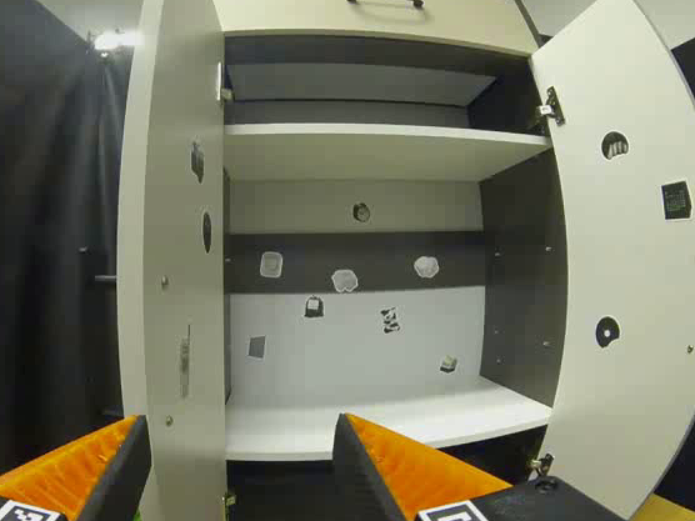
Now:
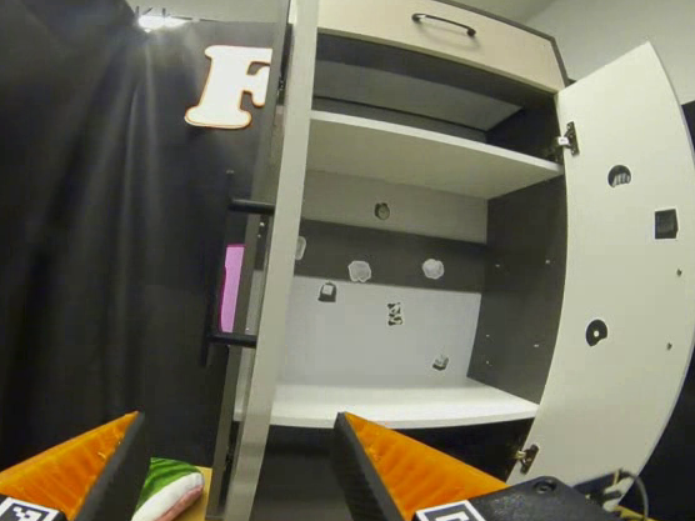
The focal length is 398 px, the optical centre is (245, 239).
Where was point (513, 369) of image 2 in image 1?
[524, 369]
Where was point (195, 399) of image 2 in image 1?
hidden
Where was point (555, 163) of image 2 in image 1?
[541, 136]
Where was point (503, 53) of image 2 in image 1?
[458, 20]
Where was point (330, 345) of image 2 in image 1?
[324, 362]
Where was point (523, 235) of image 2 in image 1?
[520, 219]
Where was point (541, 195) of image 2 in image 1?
[533, 173]
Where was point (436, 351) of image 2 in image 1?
[442, 353]
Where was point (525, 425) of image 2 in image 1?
[539, 433]
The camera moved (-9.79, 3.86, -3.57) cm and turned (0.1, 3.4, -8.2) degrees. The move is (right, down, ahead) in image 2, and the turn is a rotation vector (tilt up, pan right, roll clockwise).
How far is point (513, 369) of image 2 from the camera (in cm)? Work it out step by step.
Same point in image 1: (524, 369)
Lens distortion: too large to triangulate
Depth ~ 58.1 cm
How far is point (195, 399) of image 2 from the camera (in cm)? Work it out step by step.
Same point in image 1: hidden, so can't triangulate
Depth ~ 86.1 cm
